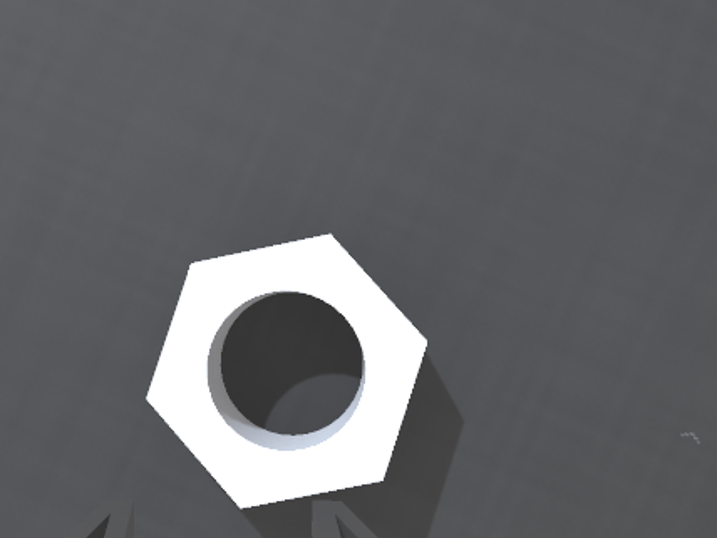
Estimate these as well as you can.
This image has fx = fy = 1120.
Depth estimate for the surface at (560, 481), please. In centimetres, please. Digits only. 19.3
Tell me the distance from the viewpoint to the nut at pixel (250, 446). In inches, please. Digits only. 6.8
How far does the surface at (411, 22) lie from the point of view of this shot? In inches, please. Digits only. 7.7
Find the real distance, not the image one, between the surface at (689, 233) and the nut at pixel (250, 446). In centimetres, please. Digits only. 8.3
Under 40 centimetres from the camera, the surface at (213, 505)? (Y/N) Y
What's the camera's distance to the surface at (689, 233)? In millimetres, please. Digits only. 195
